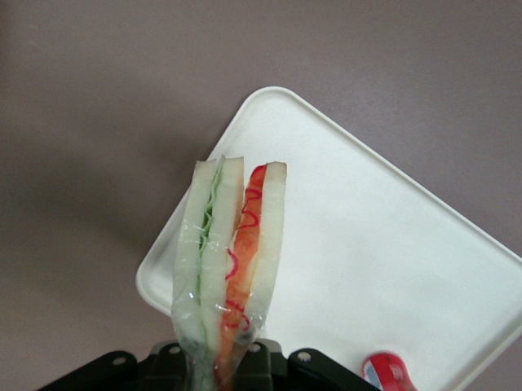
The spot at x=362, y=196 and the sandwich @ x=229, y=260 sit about 235 millimetres from each other.
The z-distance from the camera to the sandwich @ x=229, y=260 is 119 millimetres.
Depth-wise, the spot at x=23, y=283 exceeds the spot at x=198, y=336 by 235 millimetres.
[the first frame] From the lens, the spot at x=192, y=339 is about 112 millimetres away.
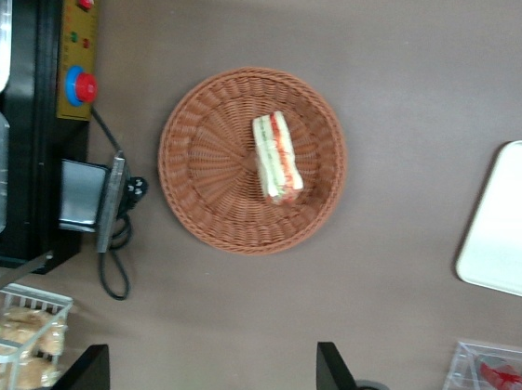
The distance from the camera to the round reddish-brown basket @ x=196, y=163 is 602 millimetres.
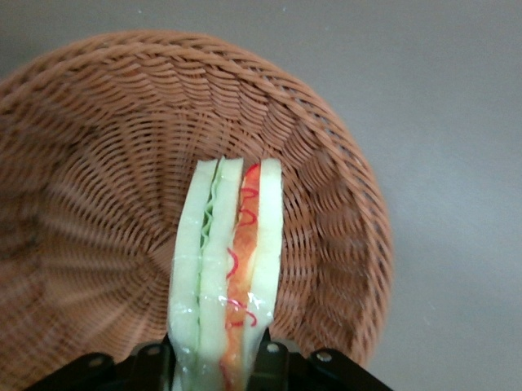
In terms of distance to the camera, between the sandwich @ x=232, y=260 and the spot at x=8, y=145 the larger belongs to the spot at x=8, y=145.
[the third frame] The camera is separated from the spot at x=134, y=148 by 227 millimetres.
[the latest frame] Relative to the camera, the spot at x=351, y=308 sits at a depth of 205 millimetres.
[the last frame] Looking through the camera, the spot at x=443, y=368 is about 263 millimetres away.
